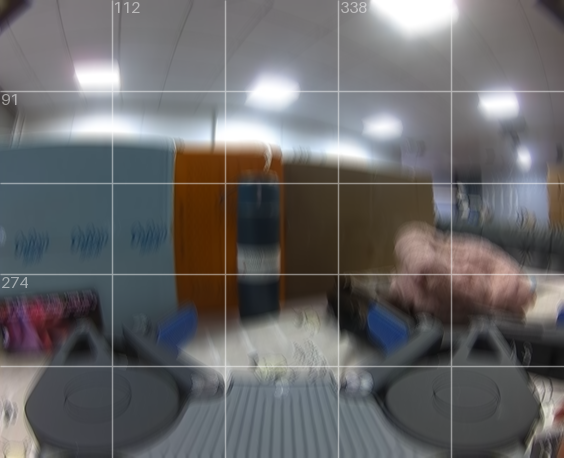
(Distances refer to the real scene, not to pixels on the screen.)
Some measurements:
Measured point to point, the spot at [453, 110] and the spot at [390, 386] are 4207 mm apart.
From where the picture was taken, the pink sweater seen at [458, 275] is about 247 mm away.
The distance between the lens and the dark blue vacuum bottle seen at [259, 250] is 358 mm.
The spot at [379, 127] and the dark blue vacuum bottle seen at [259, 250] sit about 4560 mm from each other.
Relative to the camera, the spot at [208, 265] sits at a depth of 407 mm.
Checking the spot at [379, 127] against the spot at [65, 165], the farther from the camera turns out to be the spot at [379, 127].
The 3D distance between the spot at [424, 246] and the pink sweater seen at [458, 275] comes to 53 mm.
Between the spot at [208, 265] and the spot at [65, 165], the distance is 266 mm.
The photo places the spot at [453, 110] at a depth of 2891 mm.
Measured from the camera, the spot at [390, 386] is 62 mm away.
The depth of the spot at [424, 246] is 274 mm.
